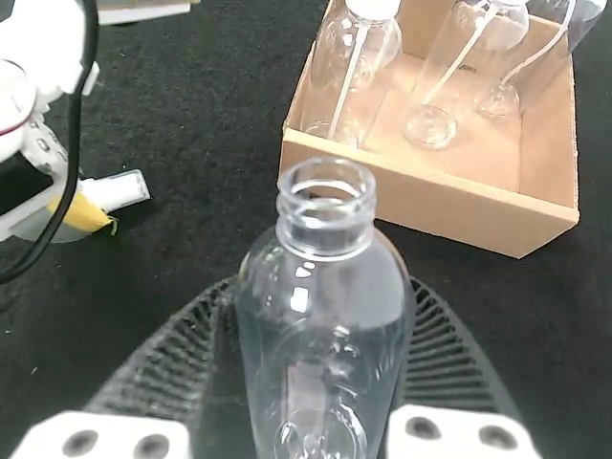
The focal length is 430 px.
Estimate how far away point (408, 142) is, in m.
0.296
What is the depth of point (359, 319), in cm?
10.5
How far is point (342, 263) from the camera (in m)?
0.102
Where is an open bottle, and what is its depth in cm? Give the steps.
Position in the image: (324, 344)
Edges: (235, 308), (408, 308)
Apparent span = 408 - 235 = 173 px
Actual span: about 4.4 cm
Distance = focal length * actual span / apparent span = 430 * 4.4 / 173 = 10.9 cm
